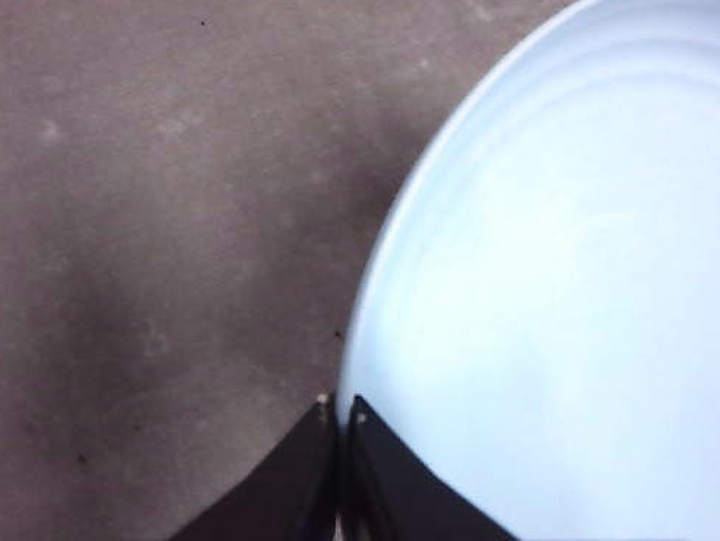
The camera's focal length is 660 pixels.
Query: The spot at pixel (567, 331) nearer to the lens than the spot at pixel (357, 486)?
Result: no
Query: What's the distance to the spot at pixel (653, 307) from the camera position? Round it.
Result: 0.18 m
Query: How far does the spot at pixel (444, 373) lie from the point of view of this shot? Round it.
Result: 0.15 m
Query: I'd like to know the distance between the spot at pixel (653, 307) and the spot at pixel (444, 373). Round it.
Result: 0.06 m
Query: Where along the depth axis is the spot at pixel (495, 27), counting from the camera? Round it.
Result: 0.51 m
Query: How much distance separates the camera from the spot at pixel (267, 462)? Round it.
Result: 0.10 m
